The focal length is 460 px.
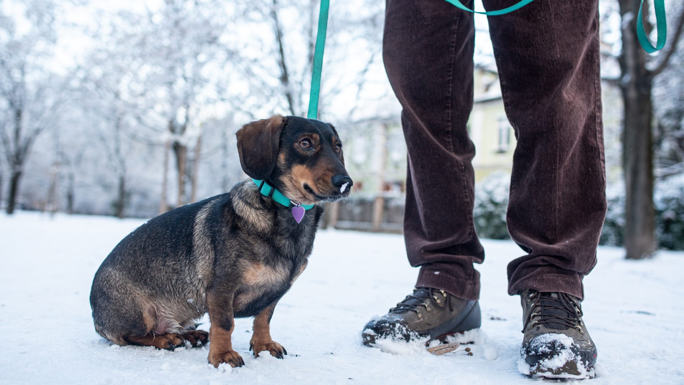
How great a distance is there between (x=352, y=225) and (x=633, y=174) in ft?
47.4

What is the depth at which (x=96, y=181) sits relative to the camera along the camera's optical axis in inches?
1127

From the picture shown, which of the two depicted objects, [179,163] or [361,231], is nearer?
[179,163]

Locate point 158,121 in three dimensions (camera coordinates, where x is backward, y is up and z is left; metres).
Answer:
(-12.11, 1.85, 4.80)

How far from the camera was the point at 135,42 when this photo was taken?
31.3 feet

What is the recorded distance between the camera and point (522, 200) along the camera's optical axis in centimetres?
188

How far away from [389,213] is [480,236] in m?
7.81

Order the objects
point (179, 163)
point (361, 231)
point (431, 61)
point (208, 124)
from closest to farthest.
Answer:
1. point (431, 61)
2. point (179, 163)
3. point (208, 124)
4. point (361, 231)

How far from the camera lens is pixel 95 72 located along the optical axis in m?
10.8

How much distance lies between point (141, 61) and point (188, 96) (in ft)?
4.09

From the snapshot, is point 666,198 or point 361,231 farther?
point 361,231

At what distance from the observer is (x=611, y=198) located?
37.3ft

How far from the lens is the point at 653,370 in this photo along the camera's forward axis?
5.21 feet

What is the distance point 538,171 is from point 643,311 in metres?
1.73

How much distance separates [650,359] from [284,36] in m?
10.5

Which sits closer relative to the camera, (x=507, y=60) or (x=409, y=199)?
(x=507, y=60)

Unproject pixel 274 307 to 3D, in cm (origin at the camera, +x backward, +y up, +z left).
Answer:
(-188, -46, 27)

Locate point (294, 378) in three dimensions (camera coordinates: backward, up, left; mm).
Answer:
(-1444, -578, 147)

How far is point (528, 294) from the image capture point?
183 cm

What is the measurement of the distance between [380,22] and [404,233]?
30.3 feet

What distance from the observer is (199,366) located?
1540 mm

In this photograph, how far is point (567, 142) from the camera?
1.78 meters

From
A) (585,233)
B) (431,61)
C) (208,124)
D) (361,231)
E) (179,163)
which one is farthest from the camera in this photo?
(361,231)
